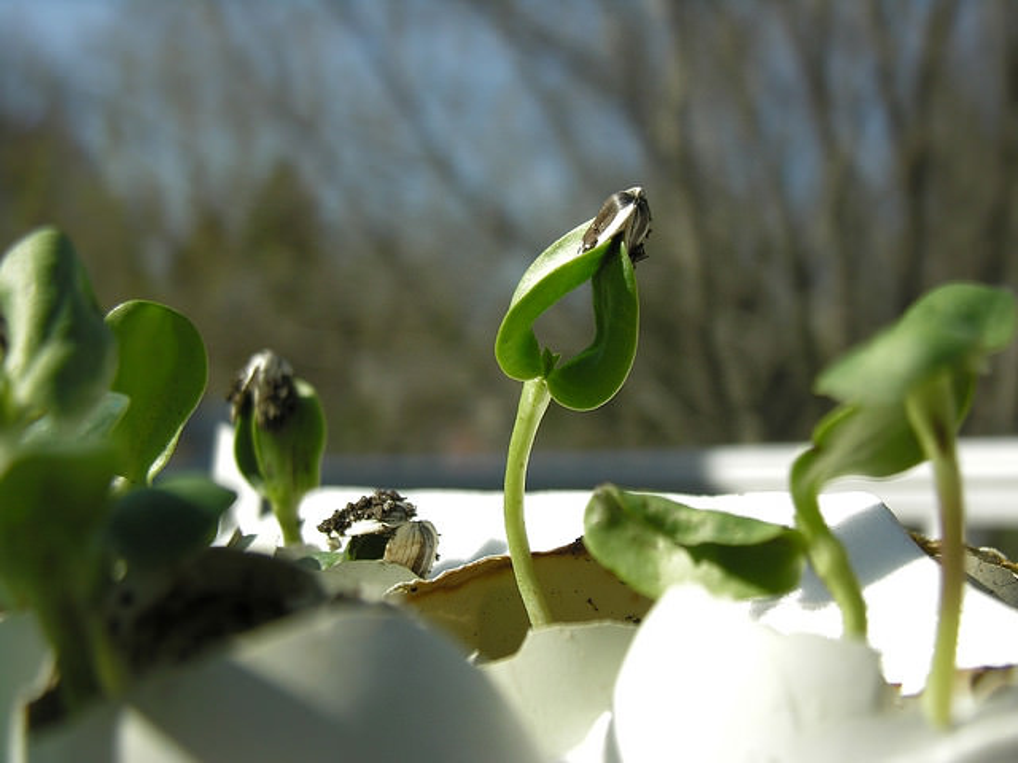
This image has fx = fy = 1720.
I'd like the real length of the small unopened sprout at (581, 371), please. Use meters.
0.067 meters
Verify: width of the small unopened sprout at (581, 371) > 0.04 meters? (yes/no)
no
real length of the curled green leaf at (689, 546)? Use meters.
0.027 meters
From the camera, how far is the small unopened sprout at (581, 371)? Use meters.
0.269 meters
